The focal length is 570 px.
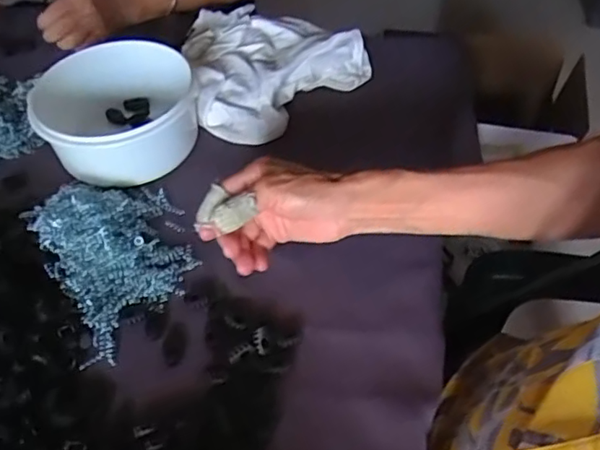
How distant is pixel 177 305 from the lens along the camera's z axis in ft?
1.572

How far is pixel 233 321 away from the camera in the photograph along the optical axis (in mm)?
467

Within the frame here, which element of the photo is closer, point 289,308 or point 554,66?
point 289,308

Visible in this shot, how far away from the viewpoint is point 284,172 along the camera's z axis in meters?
0.442

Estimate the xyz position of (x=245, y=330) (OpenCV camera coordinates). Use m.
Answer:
(-0.044, 0.085, 0.459)

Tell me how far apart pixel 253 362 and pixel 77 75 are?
1.223 feet

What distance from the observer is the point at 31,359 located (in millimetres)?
424

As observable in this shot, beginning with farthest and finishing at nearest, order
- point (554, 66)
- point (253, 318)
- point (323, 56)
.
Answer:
point (554, 66) > point (323, 56) > point (253, 318)

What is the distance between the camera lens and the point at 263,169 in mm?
456

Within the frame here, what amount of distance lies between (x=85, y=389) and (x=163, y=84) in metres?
0.354

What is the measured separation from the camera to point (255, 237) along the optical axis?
0.492 m

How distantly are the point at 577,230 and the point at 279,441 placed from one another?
26.8 centimetres

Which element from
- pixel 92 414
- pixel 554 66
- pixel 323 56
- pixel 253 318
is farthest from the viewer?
pixel 554 66

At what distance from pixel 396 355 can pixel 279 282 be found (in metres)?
0.117

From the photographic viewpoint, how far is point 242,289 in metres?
0.491

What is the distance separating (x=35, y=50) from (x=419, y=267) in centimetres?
58.9

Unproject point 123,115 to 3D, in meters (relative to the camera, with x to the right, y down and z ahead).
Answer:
(-0.202, -0.125, 0.643)

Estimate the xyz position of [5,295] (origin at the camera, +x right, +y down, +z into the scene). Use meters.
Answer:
(-0.236, 0.056, 0.451)

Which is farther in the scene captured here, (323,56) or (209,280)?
(323,56)

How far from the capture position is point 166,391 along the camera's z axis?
43.2cm

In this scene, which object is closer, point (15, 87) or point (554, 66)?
point (15, 87)

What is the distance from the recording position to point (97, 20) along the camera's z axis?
727 mm

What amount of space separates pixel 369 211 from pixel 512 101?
2.684ft
